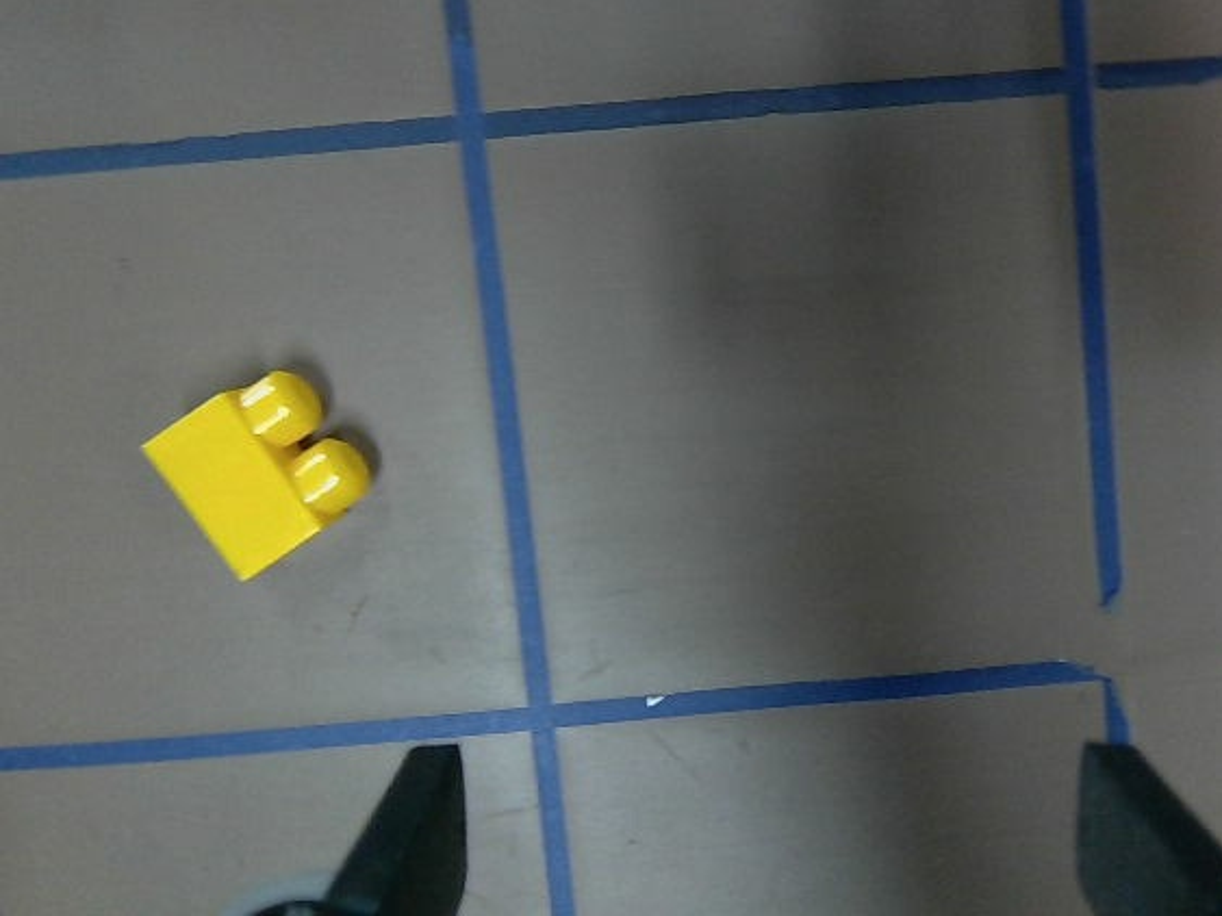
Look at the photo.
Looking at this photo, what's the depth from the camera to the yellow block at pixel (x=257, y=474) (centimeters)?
Approx. 37.7 centimeters.
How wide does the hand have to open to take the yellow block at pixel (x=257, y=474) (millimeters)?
Approx. 59 millimeters.
